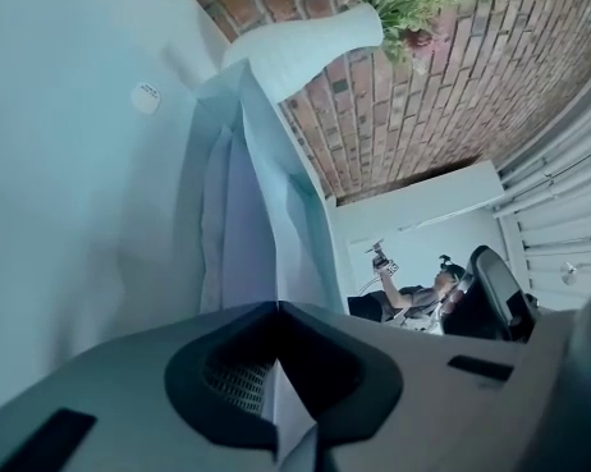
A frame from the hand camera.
What is the depth value of the spot at <193, 169>?
around 0.122 metres
Give the 3D distance separating the spot at <193, 169> and the spot at <339, 328>.
around 0.133 metres
Find the difference in distance from the camera, the spot at <280, 306> versus the spot at <339, 328>.
around 0.025 metres
For the spot at <161, 307> and the spot at <287, 63>, which is farther from the camera?
the spot at <287, 63>
